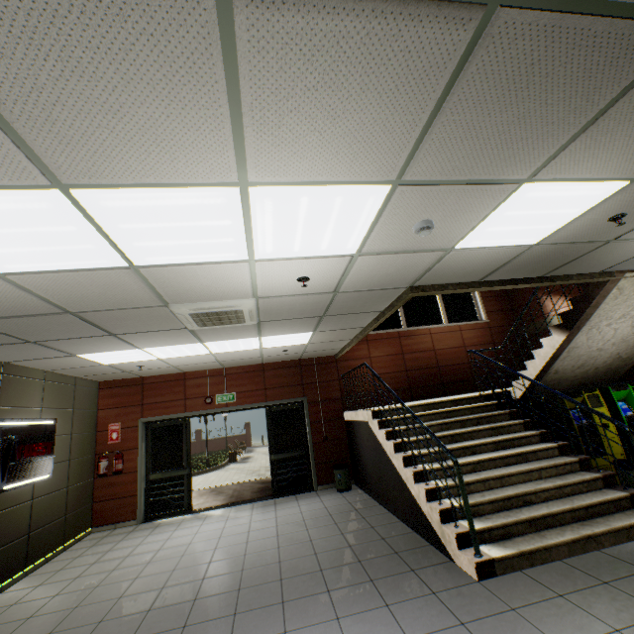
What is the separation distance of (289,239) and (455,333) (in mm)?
8401

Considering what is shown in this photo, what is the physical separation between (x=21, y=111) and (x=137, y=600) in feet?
16.7

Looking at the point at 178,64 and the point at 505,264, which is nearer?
the point at 178,64

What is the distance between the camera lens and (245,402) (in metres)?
8.20

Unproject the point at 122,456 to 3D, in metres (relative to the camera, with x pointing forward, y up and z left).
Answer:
(7.35, -3.23, 4.51)

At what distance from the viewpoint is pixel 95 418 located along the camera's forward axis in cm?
753

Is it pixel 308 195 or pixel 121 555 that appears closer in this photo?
pixel 308 195

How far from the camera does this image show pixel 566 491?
428 centimetres

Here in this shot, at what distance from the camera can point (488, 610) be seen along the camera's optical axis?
2.83 meters

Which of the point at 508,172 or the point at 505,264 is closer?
the point at 508,172

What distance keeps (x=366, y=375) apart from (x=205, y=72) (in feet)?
27.0

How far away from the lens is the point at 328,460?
809 centimetres

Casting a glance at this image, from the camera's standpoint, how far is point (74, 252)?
2383 mm

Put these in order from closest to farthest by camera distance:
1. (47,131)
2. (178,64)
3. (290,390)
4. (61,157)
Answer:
(178,64), (47,131), (61,157), (290,390)

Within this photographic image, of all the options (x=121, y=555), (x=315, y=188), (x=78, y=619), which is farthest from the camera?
(x=121, y=555)

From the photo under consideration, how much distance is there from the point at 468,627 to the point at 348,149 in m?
3.83

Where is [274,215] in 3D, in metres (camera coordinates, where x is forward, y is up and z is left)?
(2.28, 0.73, 0.30)

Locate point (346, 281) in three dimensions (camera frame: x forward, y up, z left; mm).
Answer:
(3701, 411, -341)

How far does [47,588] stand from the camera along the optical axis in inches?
178

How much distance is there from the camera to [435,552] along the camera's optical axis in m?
4.00

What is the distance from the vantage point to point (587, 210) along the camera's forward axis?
287cm

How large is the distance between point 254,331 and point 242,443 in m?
25.2

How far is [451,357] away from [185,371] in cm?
749
